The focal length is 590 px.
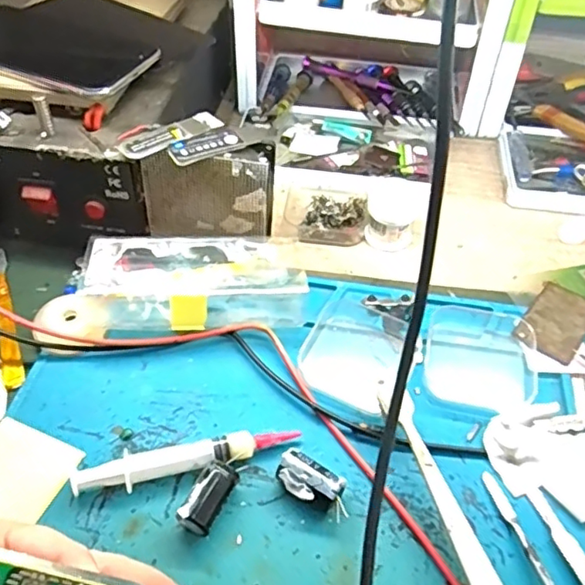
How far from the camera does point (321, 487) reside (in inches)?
11.26

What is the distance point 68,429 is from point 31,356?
0.191 ft

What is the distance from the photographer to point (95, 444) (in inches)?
12.44

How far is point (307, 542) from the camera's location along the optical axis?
0.285 metres

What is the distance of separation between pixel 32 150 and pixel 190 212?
0.101m

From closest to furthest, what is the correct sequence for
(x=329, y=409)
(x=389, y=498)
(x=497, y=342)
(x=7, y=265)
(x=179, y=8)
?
(x=389, y=498), (x=329, y=409), (x=497, y=342), (x=7, y=265), (x=179, y=8)

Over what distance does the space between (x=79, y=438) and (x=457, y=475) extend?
20.2 cm

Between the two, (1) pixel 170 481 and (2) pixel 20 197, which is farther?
(2) pixel 20 197

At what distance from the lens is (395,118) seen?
52.7 cm

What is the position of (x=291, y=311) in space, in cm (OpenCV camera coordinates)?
(-0.1, 1.2, 38.0)

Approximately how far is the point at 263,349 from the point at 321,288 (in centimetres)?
6.3

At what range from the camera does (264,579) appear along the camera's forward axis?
0.272 metres

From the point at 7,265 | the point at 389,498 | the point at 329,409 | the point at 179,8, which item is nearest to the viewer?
the point at 389,498

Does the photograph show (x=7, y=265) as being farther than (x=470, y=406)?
Yes

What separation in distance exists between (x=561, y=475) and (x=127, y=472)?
22.2cm

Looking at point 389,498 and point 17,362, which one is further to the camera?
point 17,362

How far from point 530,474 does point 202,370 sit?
18.9cm

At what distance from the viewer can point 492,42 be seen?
0.468 meters

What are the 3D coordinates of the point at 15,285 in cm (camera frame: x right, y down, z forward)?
(-18.6, -0.4, 39.6)

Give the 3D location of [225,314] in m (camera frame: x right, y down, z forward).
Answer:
(-0.043, 0.014, 0.377)

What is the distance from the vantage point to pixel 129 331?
14.18 inches

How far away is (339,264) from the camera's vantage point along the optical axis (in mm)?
427

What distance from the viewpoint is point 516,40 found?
46.5 cm
